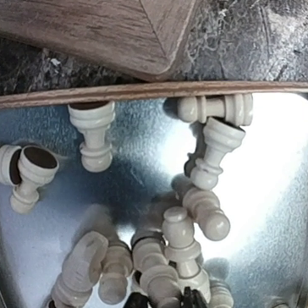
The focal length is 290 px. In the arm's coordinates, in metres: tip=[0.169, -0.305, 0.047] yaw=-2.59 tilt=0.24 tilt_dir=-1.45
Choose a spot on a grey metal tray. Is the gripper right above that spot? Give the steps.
Grey metal tray: at (294, 198)
Where the gripper would land: (160, 268)
Error right in the image ≈ 0.065 m
Error up in the image ≈ 0.022 m
Image right, in the arm's axes = (cos(yaw), sin(yaw)) = (cos(-2.59), sin(-2.59)) = (-0.852, -0.524)
Image up, in the arm's axes = (-sin(yaw), cos(yaw)) = (0.524, -0.852)
Move = error right * image right + error up * image up = 0.065 * (-0.852, -0.524) + 0.022 * (0.524, -0.852) = (-0.044, -0.053) m
Target = tip + move = (0.169, -0.305) + (-0.044, -0.053) = (0.125, -0.358) m
Length of the move = sqrt((-0.044)^2 + (-0.053)^2) = 0.069 m
Lined up (within 0.02 m)? 0.069 >= 0.02, so no
